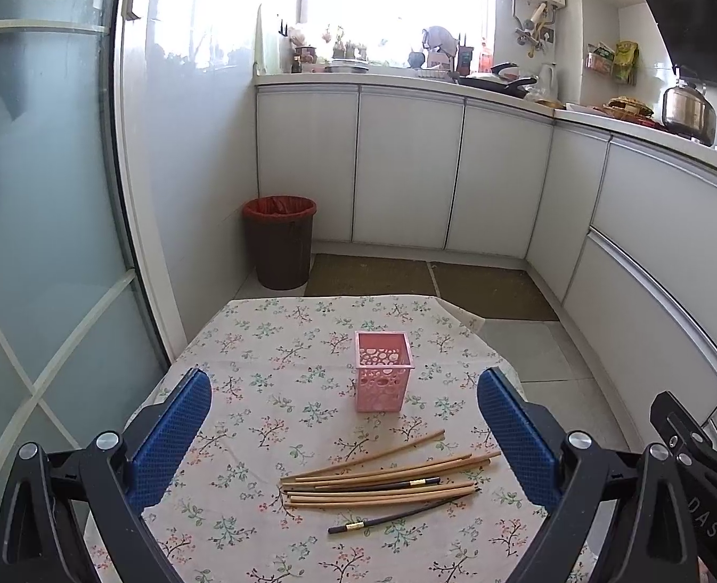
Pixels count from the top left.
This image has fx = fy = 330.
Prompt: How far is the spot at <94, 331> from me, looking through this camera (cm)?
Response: around 34.1 cm

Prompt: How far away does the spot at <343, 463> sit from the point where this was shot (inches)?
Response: around 15.5 in

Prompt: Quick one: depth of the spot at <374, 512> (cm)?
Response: around 33.7 cm

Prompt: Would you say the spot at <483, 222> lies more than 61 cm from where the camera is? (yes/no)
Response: yes

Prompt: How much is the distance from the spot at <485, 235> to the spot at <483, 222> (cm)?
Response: around 6.2 cm

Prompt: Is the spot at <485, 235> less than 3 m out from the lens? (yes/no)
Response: yes

